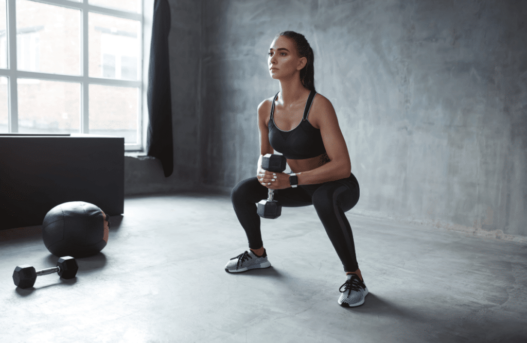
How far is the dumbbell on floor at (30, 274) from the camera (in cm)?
206.1
